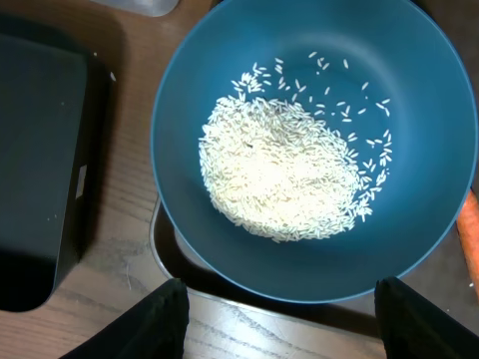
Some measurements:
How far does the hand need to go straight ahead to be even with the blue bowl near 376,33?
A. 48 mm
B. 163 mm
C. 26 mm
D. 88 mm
B
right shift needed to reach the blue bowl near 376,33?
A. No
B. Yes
B
